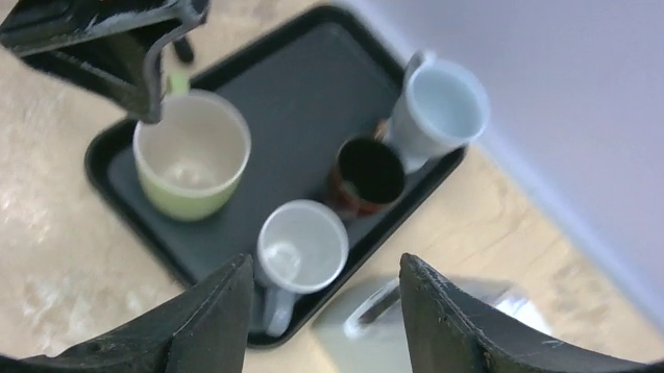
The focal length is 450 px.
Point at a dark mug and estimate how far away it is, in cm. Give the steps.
Location: (368, 177)
Endpoints: (365, 138), (365, 216)
Size in the image = 216 − 138 = 78 px
Actual size ≈ 7.0 cm
Depth = focal length × actual size ÷ size in the image = 450 × 7.0 ÷ 78 = 40.4 cm
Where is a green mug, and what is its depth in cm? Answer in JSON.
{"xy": [190, 148], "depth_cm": 39.7}
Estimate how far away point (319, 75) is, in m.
0.505
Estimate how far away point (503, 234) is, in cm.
52.1
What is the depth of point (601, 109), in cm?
45.4
